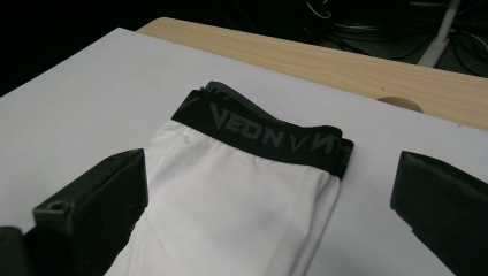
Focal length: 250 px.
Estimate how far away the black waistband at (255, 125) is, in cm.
21.7
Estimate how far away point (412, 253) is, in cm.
14.7
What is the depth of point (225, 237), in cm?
18.1
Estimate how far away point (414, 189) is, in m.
0.08
